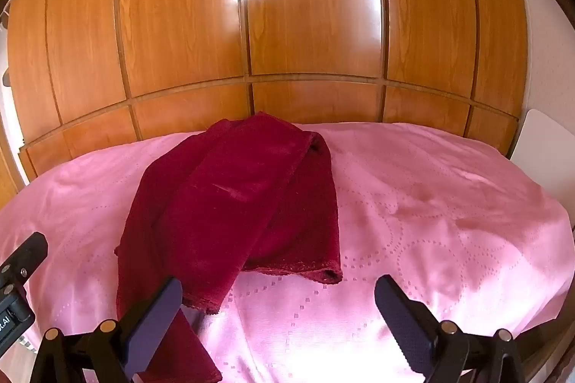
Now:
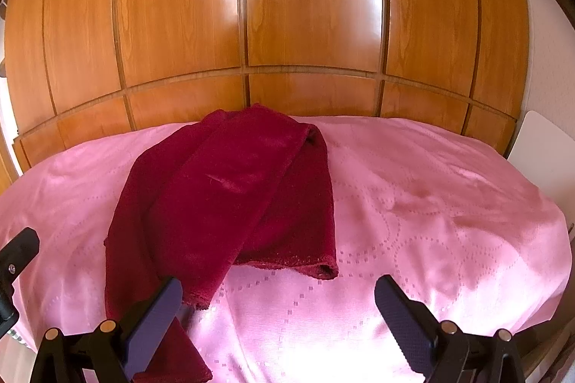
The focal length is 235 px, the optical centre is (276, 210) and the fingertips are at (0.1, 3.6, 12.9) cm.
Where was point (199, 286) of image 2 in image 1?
[208, 291]
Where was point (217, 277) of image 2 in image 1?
[225, 283]
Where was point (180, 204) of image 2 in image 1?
[190, 213]
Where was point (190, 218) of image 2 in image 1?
[200, 227]
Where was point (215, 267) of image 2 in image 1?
[223, 273]
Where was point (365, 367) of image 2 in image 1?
[370, 368]
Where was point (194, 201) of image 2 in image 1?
[203, 210]
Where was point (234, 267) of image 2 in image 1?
[243, 273]
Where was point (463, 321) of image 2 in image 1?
[465, 322]
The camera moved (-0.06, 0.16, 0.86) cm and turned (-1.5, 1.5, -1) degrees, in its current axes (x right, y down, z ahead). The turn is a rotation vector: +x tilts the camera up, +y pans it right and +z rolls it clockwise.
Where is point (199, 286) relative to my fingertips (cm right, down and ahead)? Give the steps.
In image 1: (208, 291)
Lens distortion: small
With the camera's turn undone = (208, 291) rotated by (1.5, -1.5, 1) degrees = (201, 284)
Parallax in x = 201 − 199 = 2 px, too small to triangulate
Estimated depth ≈ 17.5 cm
Right of the camera ≈ -6.2 cm
Down from the camera ≈ 6.1 cm
Offset = (right, down, depth) − fingertips = (-6.2, 6.1, 17.5) − (0.1, 3.6, 12.9) = (-6.3, 2.5, 4.6) cm
Would closing now pinch that exact spot? no
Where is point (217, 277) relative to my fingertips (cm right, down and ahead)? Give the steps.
In image 1: (225, 283)
Lens distortion: small
With the camera's turn undone = (225, 283) rotated by (1.5, -1.5, 1) degrees = (218, 276)
Parallax in x = 218 − 217 = 1 px, too small to triangulate
Estimated depth ≈ 18.7 cm
Right of the camera ≈ -4.9 cm
Down from the camera ≈ 5.6 cm
Offset = (right, down, depth) − fingertips = (-4.9, 5.6, 18.7) − (0.1, 3.6, 12.9) = (-5.0, 2.0, 5.8) cm
Would closing now pinch that exact spot? no
